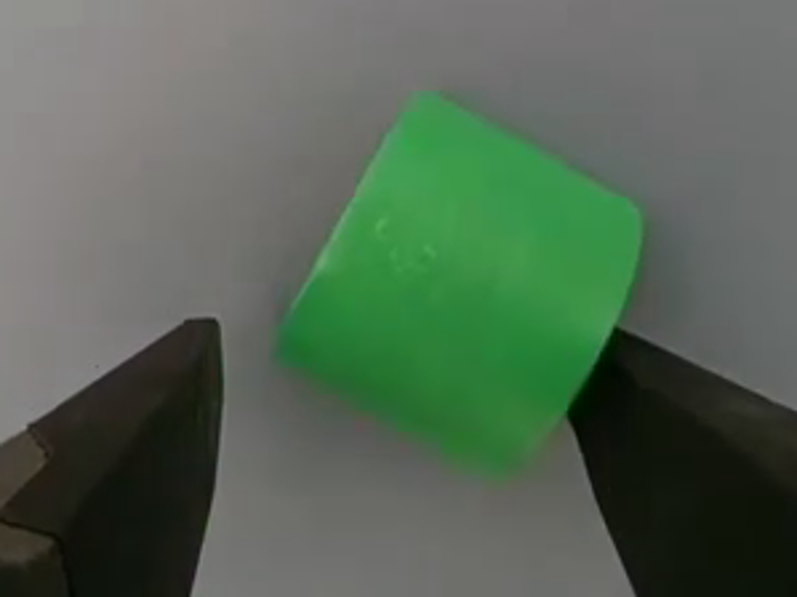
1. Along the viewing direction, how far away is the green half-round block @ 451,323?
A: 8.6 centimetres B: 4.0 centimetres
A
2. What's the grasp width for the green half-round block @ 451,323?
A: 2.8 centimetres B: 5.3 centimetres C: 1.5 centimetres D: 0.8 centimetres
A
